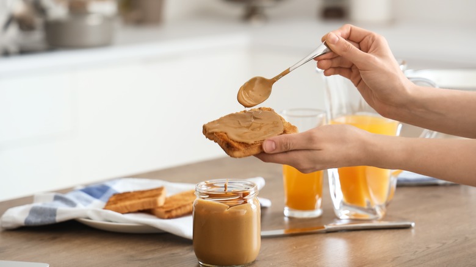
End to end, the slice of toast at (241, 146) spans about 0.12 meters.
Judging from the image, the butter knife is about 0.21 meters long.
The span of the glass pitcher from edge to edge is 0.16 meters.
